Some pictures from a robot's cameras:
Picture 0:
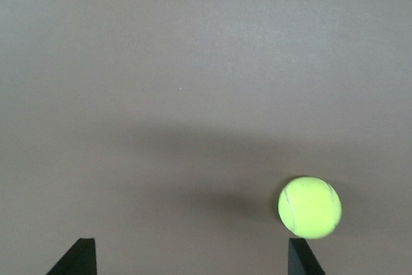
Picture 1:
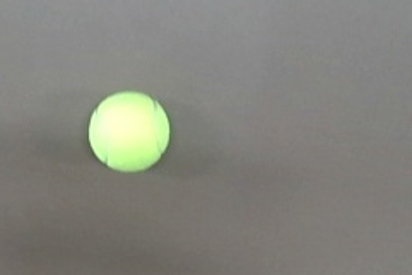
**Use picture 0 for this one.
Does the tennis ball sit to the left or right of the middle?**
right

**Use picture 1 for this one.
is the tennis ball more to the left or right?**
left

